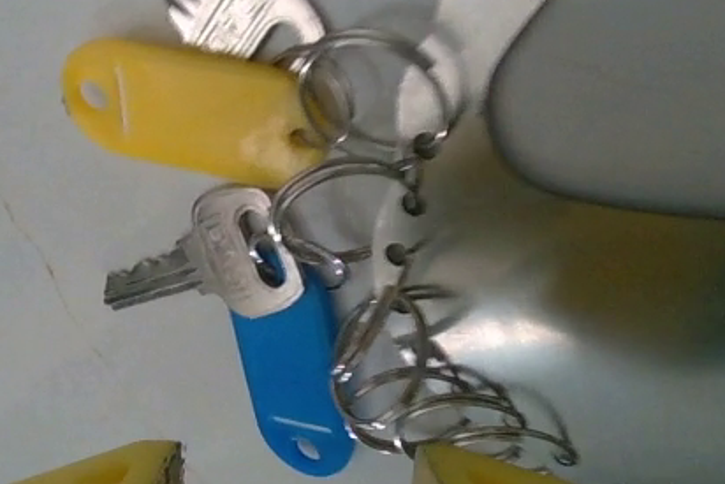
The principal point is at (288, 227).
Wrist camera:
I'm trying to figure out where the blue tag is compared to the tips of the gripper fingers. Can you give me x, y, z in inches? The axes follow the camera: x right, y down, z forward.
[-0.1, -0.4, 1.3]
